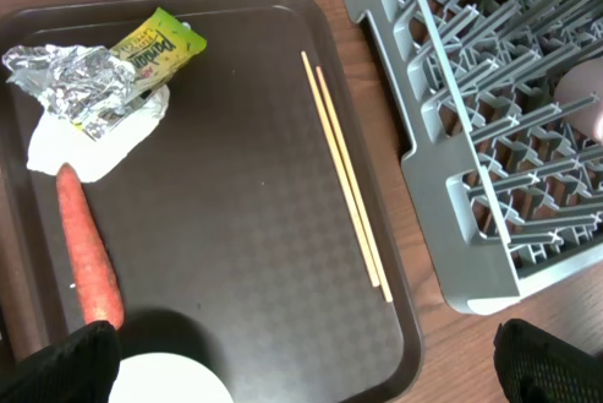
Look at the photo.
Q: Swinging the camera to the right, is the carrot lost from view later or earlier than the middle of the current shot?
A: earlier
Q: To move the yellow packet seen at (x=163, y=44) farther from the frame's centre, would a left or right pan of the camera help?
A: right
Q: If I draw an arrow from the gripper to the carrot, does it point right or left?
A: left
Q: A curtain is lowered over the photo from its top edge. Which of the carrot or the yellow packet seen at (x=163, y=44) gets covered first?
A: the yellow packet
